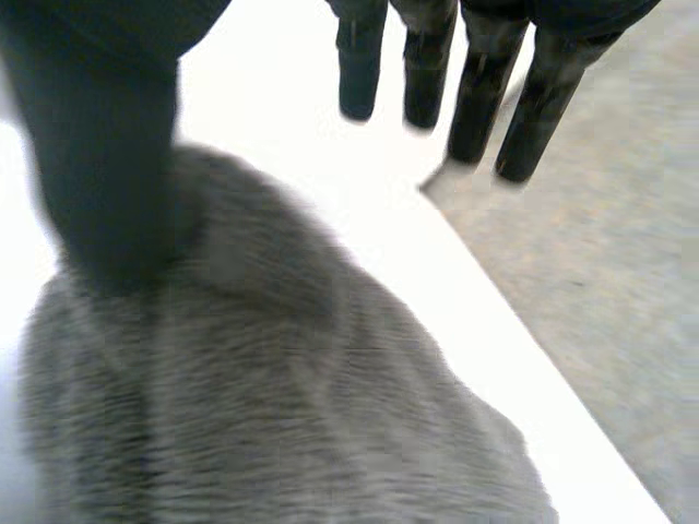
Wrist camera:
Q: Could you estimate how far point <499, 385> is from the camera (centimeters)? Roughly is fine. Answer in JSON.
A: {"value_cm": 44}
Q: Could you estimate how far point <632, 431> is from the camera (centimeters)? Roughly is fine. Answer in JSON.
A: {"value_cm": 53}
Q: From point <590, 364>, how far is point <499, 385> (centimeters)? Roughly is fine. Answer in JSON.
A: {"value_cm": 23}
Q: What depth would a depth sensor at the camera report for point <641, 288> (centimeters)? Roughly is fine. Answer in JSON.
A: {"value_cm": 57}
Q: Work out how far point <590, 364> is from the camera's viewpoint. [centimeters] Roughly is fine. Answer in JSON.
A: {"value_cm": 58}
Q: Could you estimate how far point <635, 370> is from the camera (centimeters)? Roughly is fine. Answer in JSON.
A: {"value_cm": 55}
